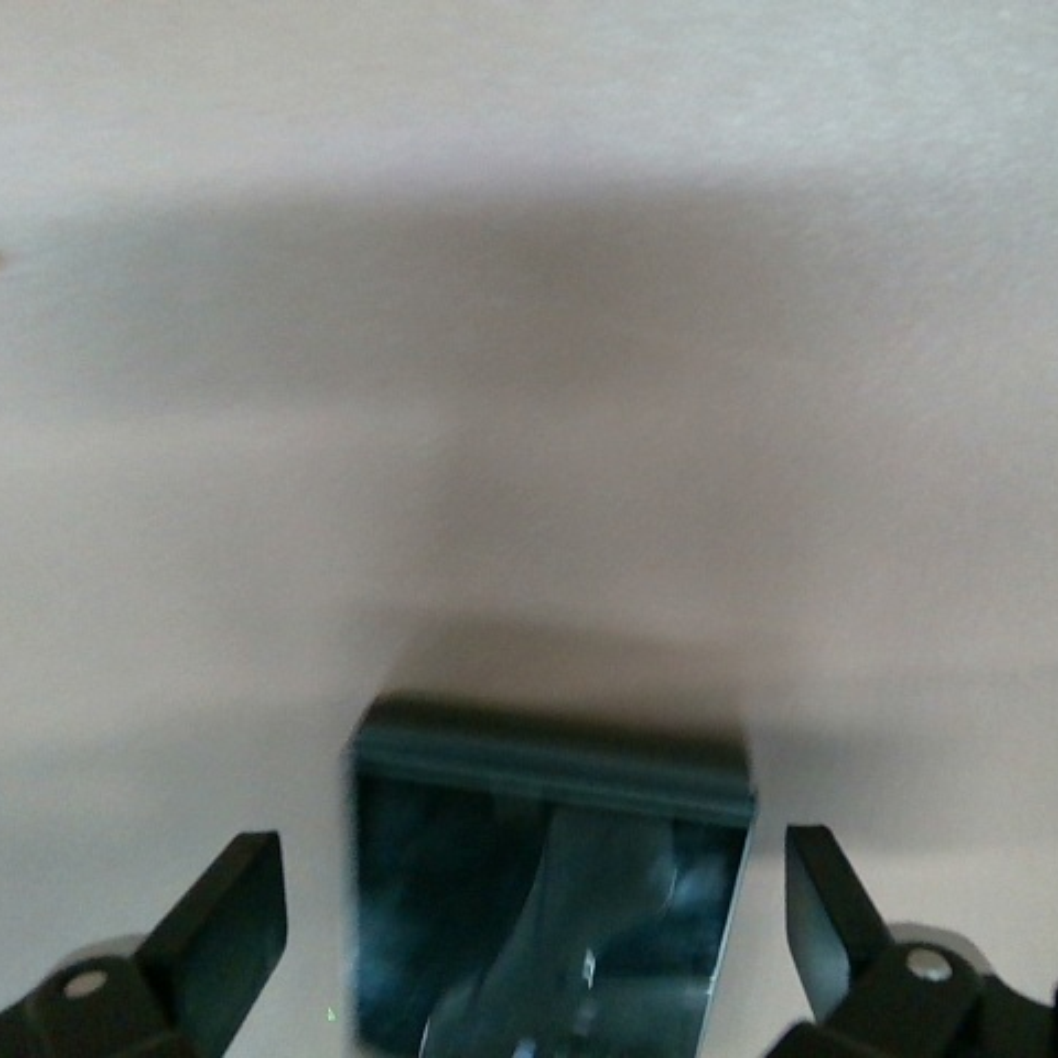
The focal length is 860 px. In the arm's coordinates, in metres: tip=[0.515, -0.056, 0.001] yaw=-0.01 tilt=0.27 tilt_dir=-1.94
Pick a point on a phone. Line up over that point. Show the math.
Phone: pixel (545, 904)
Spot straight below the gripper: (535, 842)
Gap right in the image ~ 0.003 m
Gap up in the image ~ -0.004 m
Image right, in the arm's axes = (cos(yaw), sin(yaw)) = (cos(-0.01), sin(-0.01)) = (1.000, -0.010)
Image up, in the arm's axes = (-sin(yaw), cos(yaw)) = (0.010, 1.000)
Move = gap right * image right + gap up * image up = 0.003 * (1.000, -0.010) + (-0.004) * (0.010, 1.000) = (0.003, -0.004) m
Goal = tip + move = (0.515, -0.056) + (0.003, -0.004) = (0.518, -0.060) m
Length of the move = sqrt(0.003**2 + (-0.004)**2) = 0.005 m
Lined up before moving (within 0.02 m)? 0.005 < 0.02, so yes
